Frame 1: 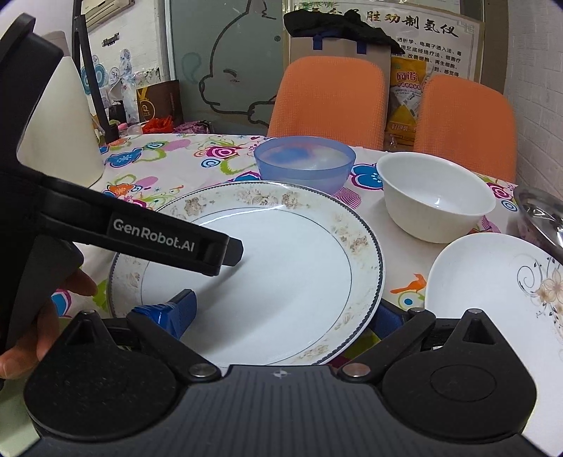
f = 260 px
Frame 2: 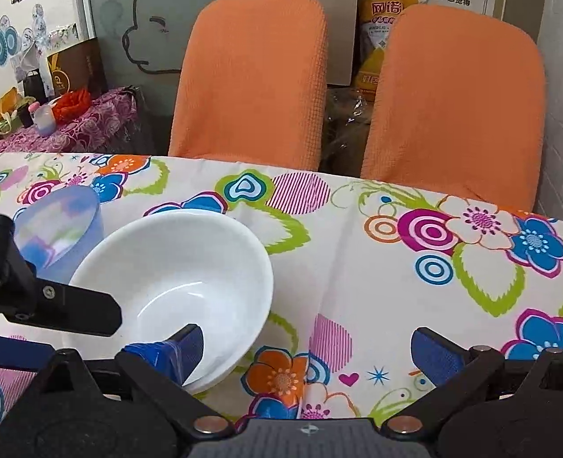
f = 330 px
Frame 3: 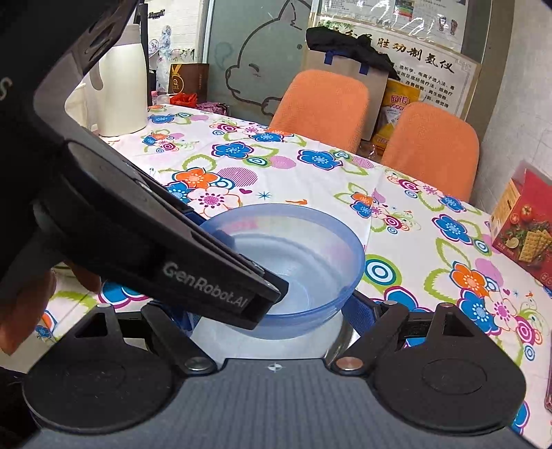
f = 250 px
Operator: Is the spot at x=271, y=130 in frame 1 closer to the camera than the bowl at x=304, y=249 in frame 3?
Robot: no
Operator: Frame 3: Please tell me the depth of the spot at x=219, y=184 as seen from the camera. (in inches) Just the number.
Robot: 14.3
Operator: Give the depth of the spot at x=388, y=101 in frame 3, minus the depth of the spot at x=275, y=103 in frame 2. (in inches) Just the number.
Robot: 17.2
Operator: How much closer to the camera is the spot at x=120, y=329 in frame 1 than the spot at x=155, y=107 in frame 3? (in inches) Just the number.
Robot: 23.5
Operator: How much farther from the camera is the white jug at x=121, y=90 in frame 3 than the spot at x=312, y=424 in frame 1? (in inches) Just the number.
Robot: 14.9
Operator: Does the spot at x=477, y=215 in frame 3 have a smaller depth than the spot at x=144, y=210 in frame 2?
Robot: no
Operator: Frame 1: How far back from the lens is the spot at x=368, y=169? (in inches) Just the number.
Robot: 12.6
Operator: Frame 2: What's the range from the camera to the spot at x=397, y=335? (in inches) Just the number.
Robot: 7.0
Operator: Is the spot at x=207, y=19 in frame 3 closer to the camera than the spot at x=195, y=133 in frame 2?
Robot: no
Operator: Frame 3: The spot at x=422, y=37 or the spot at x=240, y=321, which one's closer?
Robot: spot at x=240, y=321
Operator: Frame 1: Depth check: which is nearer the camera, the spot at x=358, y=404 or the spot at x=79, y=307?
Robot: spot at x=358, y=404
